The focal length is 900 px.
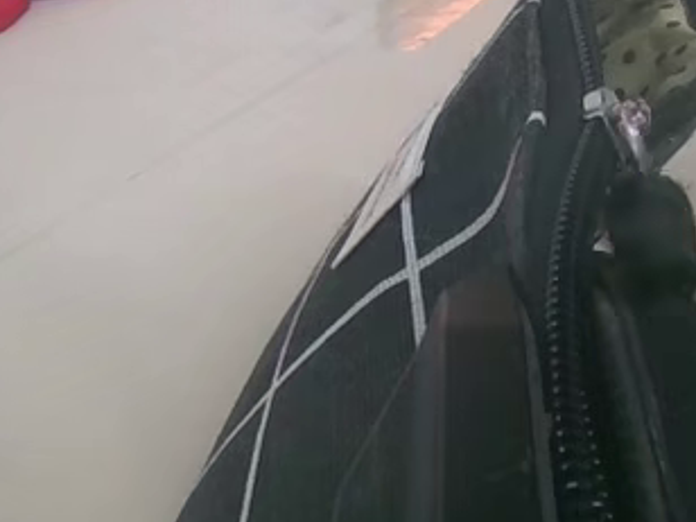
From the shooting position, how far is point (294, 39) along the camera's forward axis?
0.49 metres

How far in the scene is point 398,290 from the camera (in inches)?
4.81

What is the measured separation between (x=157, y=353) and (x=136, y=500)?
0.05 metres

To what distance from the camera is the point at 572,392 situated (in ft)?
0.23

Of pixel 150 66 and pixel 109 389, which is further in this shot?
pixel 150 66

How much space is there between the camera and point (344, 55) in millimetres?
464

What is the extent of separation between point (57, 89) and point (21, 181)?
0.363 feet

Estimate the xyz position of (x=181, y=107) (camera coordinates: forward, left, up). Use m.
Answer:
(0.416, 0.074, 0.071)

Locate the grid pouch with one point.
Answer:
[403,358]

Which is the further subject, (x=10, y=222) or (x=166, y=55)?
(x=166, y=55)

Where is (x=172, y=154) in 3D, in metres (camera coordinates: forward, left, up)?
(0.370, 0.069, 0.043)

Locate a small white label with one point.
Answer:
[385, 193]

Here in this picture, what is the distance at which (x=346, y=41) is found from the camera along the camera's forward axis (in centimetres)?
48.3

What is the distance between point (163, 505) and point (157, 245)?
120 millimetres

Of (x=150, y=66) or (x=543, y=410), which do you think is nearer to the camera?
(x=543, y=410)

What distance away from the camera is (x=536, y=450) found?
65 mm

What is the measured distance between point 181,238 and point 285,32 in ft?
0.77

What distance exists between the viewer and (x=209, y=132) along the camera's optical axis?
386mm

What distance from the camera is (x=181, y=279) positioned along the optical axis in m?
0.28
